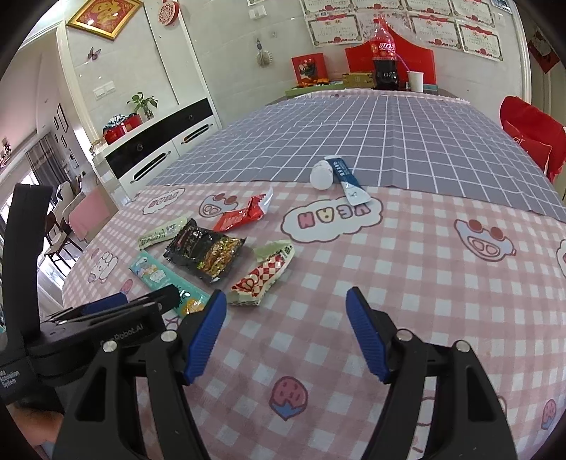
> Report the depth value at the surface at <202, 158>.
Around 44.7 centimetres
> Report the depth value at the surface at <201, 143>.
Around 56.5 centimetres
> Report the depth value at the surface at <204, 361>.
Around 7.6 centimetres
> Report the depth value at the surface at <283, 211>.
Around 22.5 centimetres
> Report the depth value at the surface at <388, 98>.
Around 54.0 centimetres
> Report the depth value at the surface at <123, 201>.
Around 106.9 centimetres
